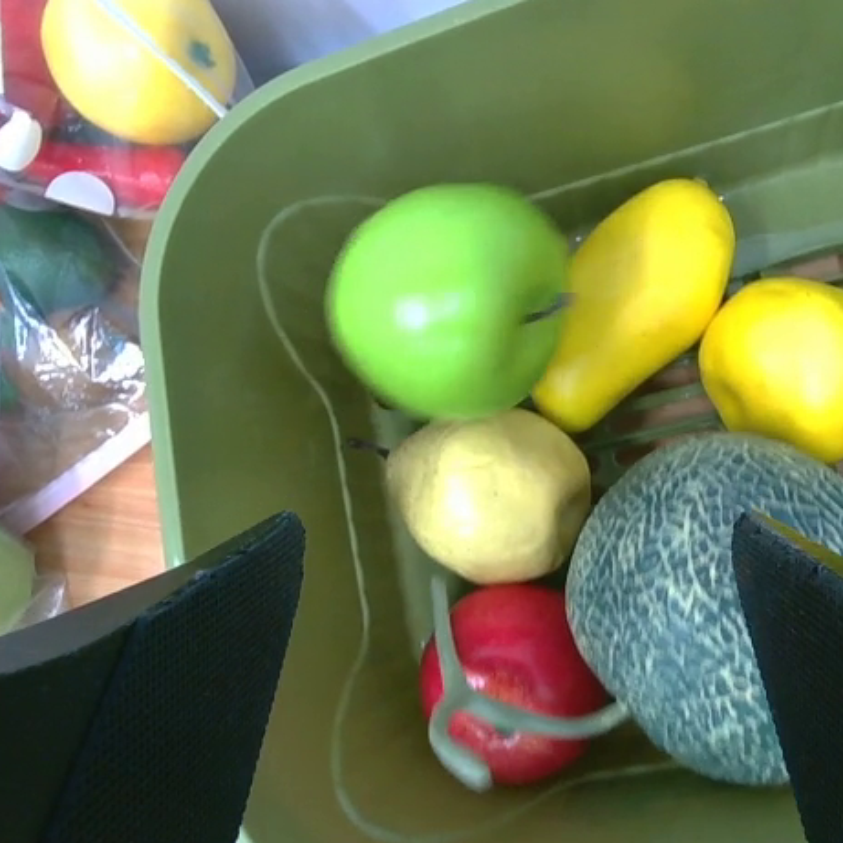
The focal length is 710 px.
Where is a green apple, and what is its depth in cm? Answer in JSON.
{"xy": [445, 297], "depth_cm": 20.7}
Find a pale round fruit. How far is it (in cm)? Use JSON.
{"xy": [485, 494], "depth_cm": 27.7}
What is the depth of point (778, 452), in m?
0.232
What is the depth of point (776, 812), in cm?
22.1
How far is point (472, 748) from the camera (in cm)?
26.4
